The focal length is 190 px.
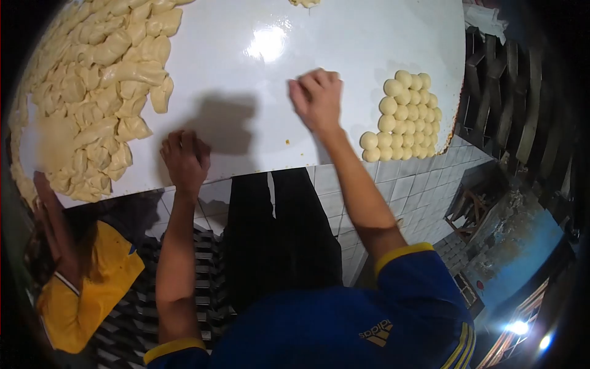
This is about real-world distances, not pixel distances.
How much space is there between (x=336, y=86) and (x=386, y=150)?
246mm

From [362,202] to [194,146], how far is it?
0.35 meters

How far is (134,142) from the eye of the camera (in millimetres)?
322

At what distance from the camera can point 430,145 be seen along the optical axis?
1.673 ft

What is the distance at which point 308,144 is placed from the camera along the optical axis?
1.445 ft

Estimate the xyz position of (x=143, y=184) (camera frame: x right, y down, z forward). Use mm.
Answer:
(-372, -8, 366)

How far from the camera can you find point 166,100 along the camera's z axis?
0.28 metres

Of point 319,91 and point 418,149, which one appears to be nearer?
point 319,91

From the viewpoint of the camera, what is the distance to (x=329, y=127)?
35.3 centimetres

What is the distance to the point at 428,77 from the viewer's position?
0.37m

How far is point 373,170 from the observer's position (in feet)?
5.32

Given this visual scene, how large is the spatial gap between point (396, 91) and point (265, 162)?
37.5 cm

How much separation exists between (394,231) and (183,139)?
440mm

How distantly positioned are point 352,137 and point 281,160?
0.19 meters

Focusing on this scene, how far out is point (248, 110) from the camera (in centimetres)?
36.3

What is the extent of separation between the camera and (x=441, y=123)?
508mm

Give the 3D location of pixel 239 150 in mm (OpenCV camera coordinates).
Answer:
(-120, -80, 401)

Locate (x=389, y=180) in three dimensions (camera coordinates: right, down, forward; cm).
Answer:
(92.7, -6.7, 171.2)

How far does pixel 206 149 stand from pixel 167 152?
0.08 m
